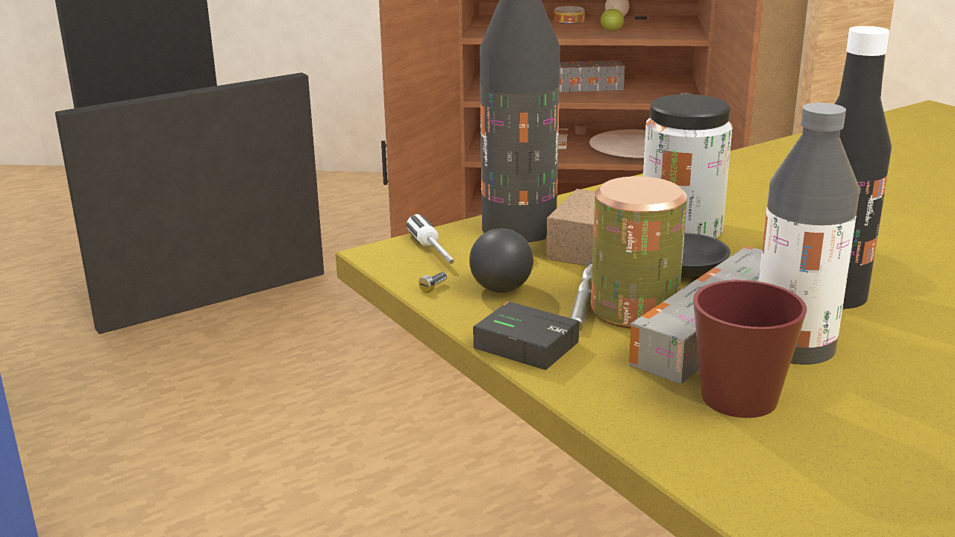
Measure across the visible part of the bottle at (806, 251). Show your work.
Real size ≈ 19.9 cm
Edge pixels: (794, 363), (824, 103)
Size in the image = √((824 − 794)² + (363 − 103)²) = 262 px
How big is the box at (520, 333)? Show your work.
Real size ≈ 7.7 cm
Edge pixels: (478, 322), (571, 347)
Size in the image = √((571 − 478)² + (347 − 322)²) = 96 px
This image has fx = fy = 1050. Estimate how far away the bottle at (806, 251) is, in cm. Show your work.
Distance = focal length × real size / size in the image = 1050 × 19.9 / 262 = 79.8 cm
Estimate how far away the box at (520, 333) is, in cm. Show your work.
Distance = focal length × real size / size in the image = 1050 × 7.7 / 96 = 84.2 cm
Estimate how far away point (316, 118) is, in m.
3.789
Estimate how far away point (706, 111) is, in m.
0.971
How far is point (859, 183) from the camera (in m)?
0.845
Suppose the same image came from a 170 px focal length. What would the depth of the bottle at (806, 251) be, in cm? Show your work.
Distance = focal length × real size / size in the image = 170 × 19.9 / 262 = 12.9 cm
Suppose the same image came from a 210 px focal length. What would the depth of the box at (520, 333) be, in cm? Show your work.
Distance = focal length × real size / size in the image = 210 × 7.7 / 96 = 16.8 cm
